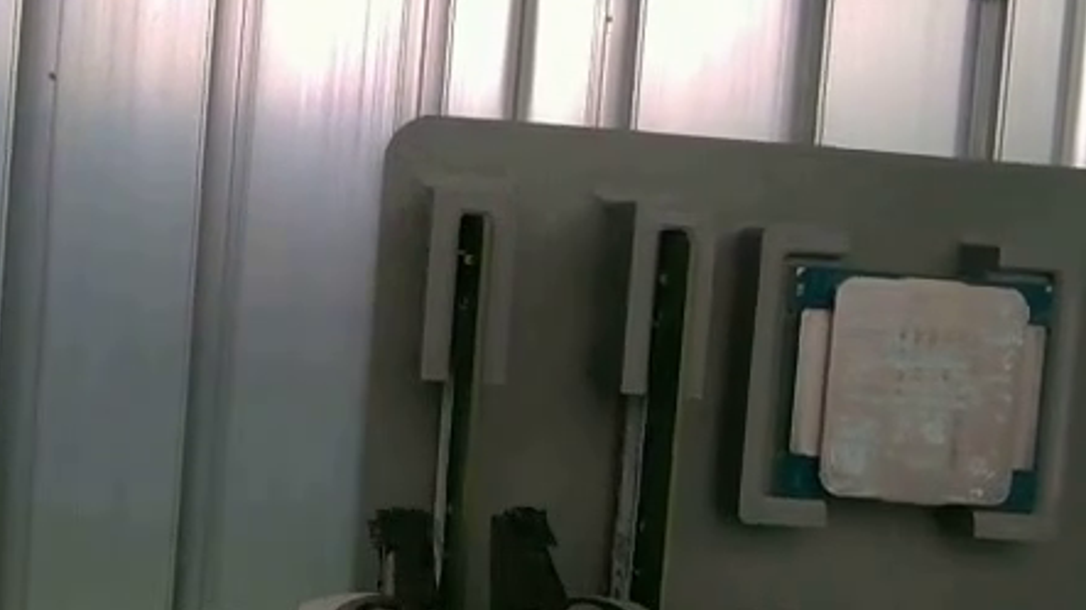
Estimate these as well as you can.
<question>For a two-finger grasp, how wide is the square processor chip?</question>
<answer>About 3.9 cm, judging by the image.</answer>
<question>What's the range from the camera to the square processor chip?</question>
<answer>Its depth is about 18.4 cm.</answer>
